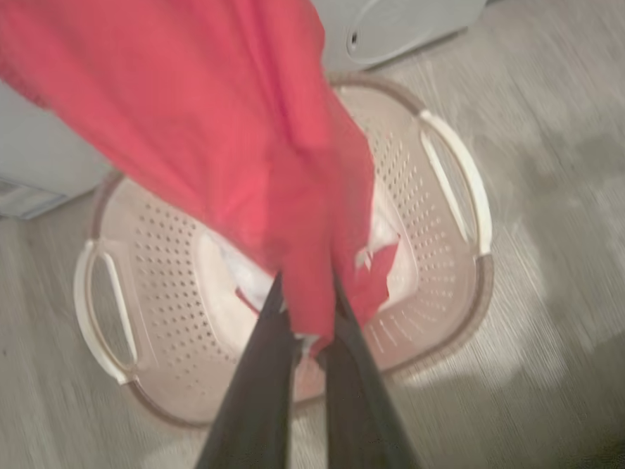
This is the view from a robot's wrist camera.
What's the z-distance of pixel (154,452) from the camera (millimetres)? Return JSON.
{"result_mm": 422}
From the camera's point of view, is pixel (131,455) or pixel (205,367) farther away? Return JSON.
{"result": "pixel (131,455)"}
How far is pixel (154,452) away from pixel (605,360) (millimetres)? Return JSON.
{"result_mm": 552}
